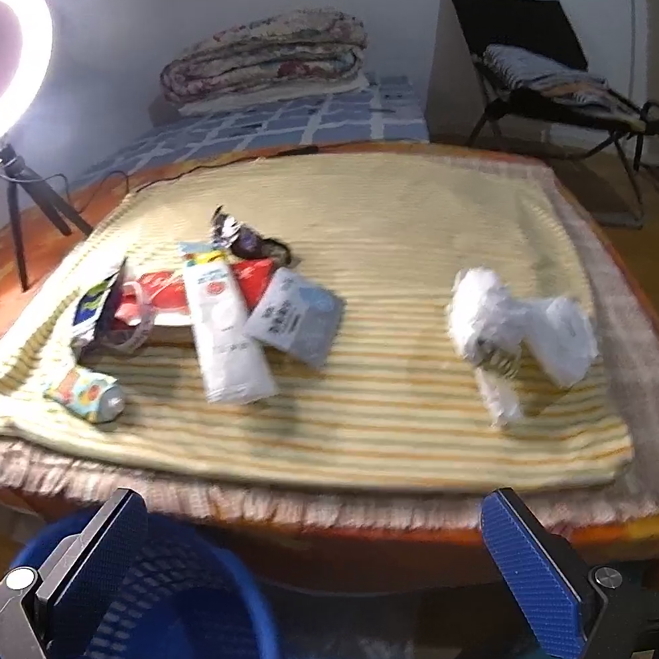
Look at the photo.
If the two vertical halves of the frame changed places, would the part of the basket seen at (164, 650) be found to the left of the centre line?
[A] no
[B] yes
[A]
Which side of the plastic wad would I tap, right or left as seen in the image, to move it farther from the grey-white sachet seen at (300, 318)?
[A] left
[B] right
[A]
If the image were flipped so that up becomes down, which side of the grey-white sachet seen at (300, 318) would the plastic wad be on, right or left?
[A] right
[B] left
[A]
